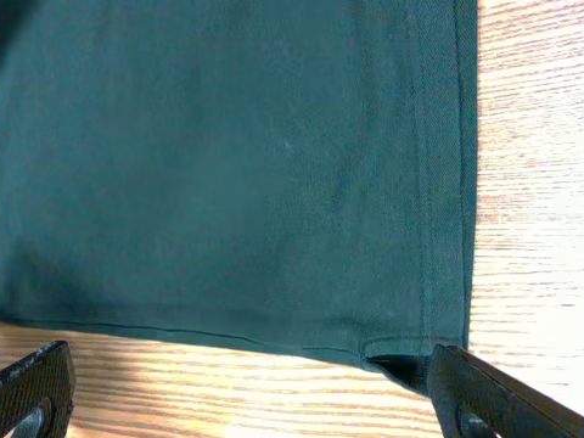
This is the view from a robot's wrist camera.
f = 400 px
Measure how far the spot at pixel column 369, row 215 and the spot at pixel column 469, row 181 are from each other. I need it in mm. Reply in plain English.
Estimated: 49 mm.
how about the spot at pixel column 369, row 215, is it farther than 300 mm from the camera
Nope
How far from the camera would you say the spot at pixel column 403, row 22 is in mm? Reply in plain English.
Its depth is about 183 mm.
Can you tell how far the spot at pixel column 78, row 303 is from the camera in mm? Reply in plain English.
Roughly 287 mm from the viewpoint.
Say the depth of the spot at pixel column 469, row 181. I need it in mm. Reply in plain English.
It's 191 mm away.
